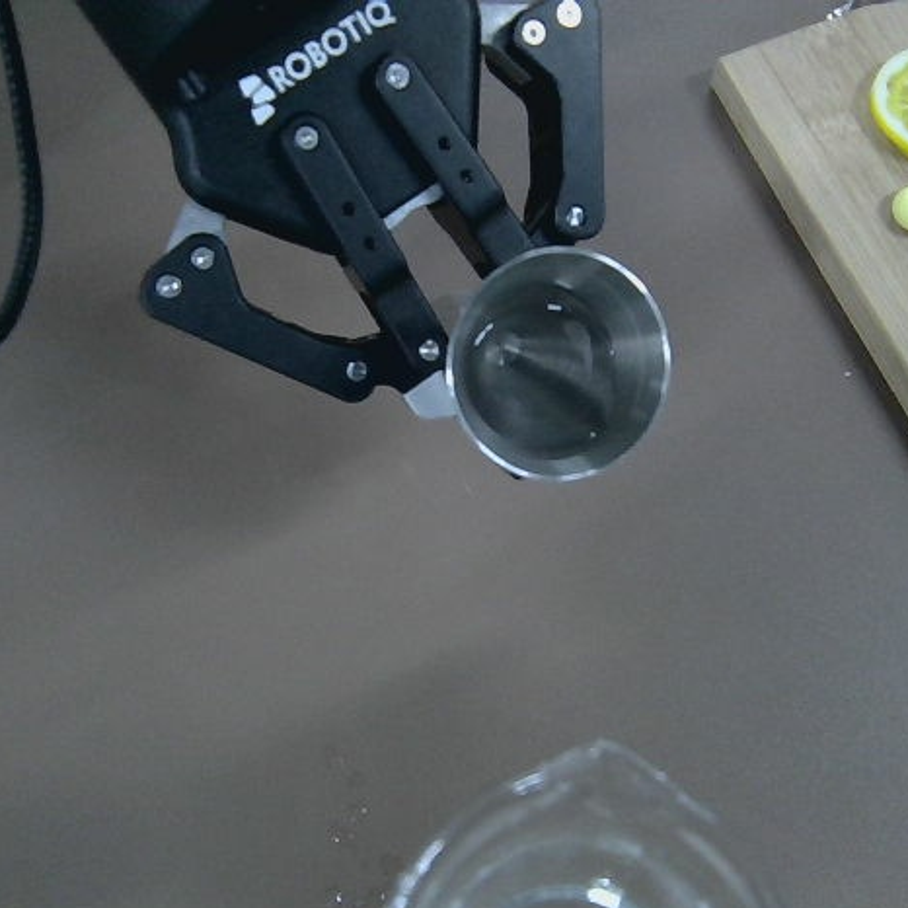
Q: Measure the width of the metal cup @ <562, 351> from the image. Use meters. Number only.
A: 0.047
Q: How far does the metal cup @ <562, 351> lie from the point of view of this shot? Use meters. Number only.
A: 0.207
